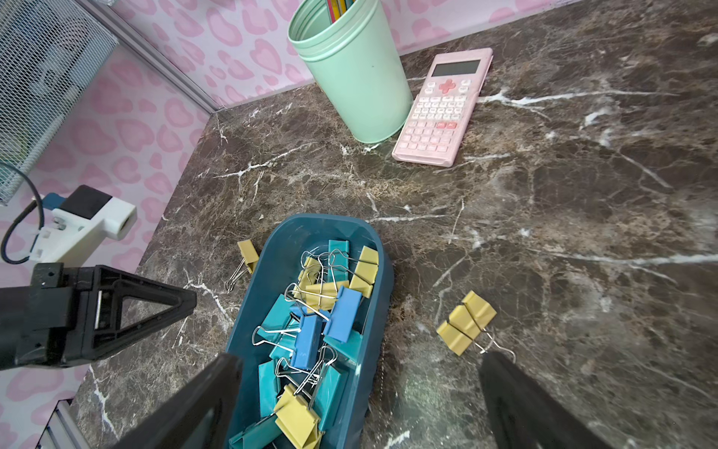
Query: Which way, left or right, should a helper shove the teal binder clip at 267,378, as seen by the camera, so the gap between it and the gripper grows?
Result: left
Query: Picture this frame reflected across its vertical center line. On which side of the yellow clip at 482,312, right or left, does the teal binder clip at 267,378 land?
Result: right
